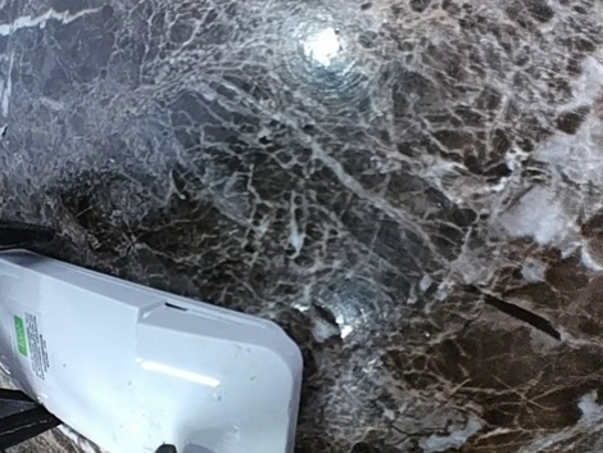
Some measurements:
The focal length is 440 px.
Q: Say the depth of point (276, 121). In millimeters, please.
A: 96 millimeters
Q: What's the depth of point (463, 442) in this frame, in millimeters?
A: 83 millimeters
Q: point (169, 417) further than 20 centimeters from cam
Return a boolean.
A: false
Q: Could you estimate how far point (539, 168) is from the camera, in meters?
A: 0.073 meters
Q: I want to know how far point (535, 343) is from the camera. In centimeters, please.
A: 7.5 centimeters
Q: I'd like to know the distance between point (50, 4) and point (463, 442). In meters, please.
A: 0.191 meters
